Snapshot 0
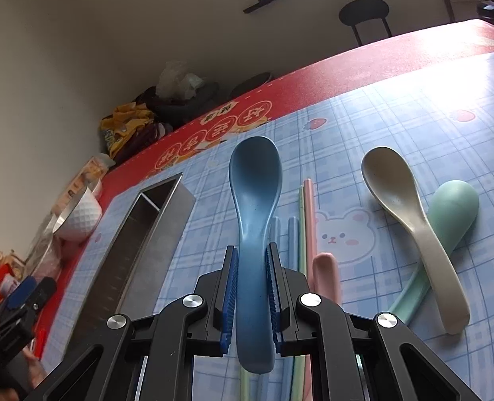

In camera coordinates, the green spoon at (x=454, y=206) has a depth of 4.5 inches.
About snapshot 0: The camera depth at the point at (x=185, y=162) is 16.8 inches.
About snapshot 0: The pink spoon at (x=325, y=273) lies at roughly 5.6 inches from the camera.
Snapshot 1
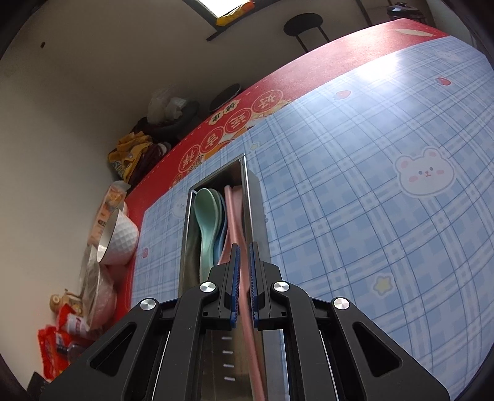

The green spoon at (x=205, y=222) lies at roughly 8.6 inches from the camera.
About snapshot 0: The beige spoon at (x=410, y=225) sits 5.0 inches from the camera.
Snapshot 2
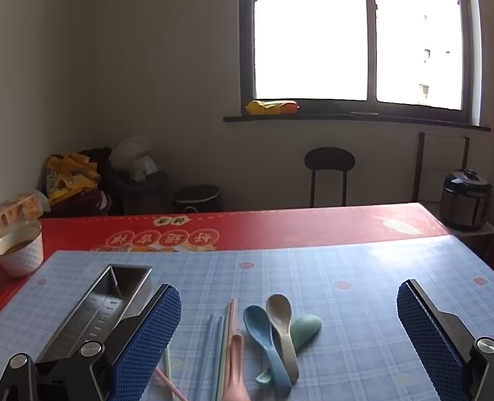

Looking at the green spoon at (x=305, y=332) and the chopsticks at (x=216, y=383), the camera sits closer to the chopsticks.
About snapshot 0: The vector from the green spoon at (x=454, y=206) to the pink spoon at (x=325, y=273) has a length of 3.8 inches.
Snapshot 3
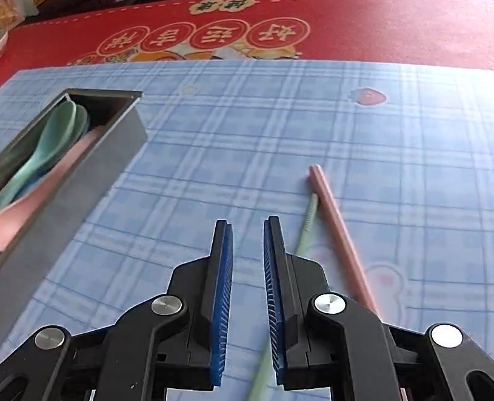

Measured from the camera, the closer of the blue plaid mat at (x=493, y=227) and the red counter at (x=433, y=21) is the blue plaid mat.
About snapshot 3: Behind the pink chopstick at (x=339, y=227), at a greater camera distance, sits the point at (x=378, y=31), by 5.9 inches.
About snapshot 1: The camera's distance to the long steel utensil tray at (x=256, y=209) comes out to 7.2 inches.
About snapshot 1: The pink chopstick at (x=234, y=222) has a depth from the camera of 7.6 inches.
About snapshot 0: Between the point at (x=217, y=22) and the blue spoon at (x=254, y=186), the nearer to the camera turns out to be the blue spoon at (x=254, y=186).
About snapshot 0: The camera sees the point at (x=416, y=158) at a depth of 6.7 inches.
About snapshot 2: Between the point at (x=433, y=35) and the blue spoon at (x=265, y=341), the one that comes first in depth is the blue spoon at (x=265, y=341).
